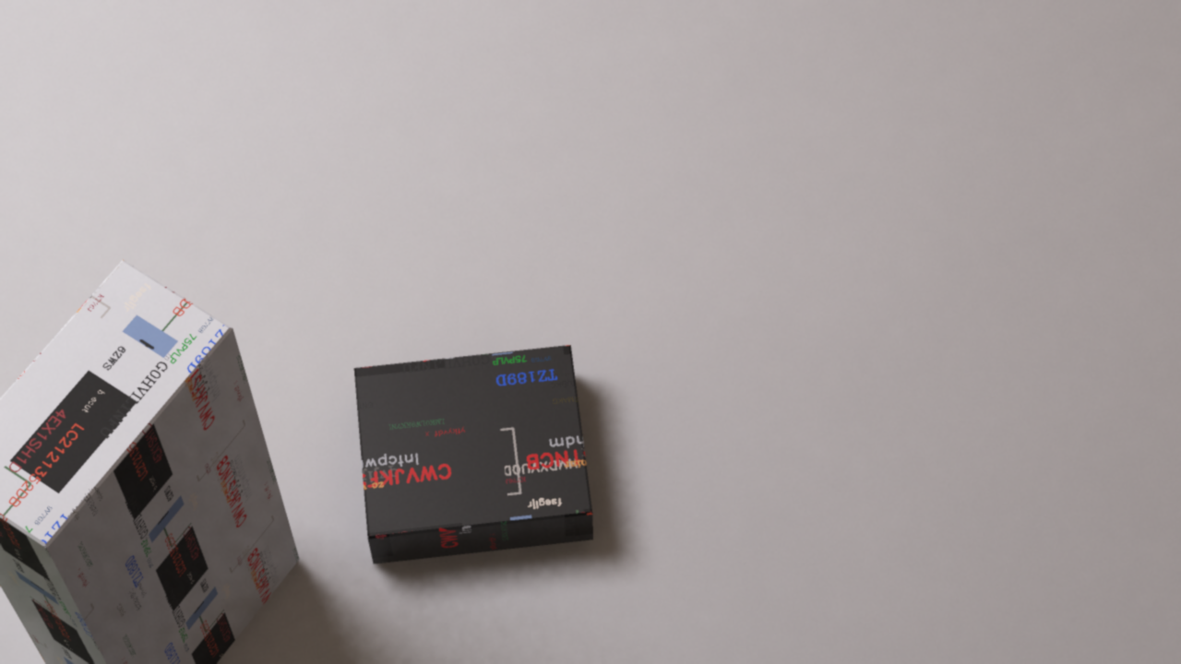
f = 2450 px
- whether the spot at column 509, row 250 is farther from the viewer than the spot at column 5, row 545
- Yes.
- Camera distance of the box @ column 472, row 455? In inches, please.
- 33.2 inches.
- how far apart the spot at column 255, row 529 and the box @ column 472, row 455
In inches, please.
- 3.4 inches.
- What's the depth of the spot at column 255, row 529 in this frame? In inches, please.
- 31.4 inches.
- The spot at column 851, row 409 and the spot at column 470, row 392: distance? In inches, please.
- 5.4 inches.
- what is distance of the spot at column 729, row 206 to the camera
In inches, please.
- 36.1 inches.
